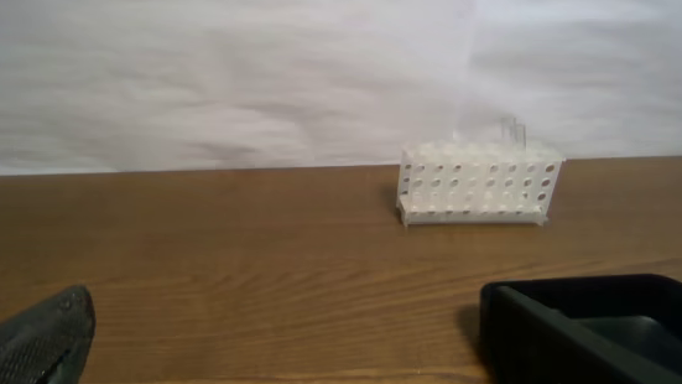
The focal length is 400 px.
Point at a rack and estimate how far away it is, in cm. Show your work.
Location: (477, 185)
Endpoints: (399, 170), (560, 170)
Size in pixels = 560 − 399 = 161 px
Physical size ≈ 18.5 cm
Depth = focal length × physical size ÷ size in pixels = 400 × 18.5 ÷ 161 = 46.0 cm
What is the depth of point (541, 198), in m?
0.493
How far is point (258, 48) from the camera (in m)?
0.587
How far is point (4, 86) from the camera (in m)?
0.600
